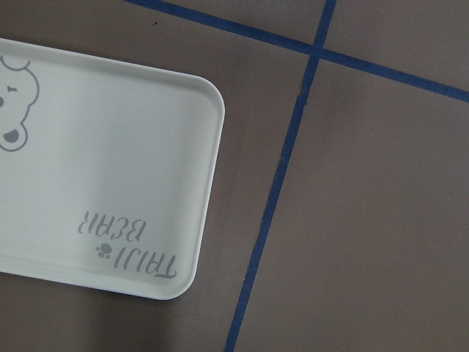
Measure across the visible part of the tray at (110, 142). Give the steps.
Real size ≈ 22.6 cm
Opposite edges: (74, 284), (115, 61)
Size in the image = √((115 − 74)² + (284 − 61)²) = 227 px
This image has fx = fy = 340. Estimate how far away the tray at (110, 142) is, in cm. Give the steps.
Depth = focal length × real size ÷ size in the image = 340 × 22.6 ÷ 227 = 33.9 cm
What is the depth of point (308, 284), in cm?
35.5
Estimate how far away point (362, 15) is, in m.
0.334
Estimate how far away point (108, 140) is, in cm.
33.6
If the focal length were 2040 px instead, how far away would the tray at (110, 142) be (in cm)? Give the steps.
Depth = focal length × real size ÷ size in the image = 2040 × 22.6 ÷ 227 = 203.1 cm
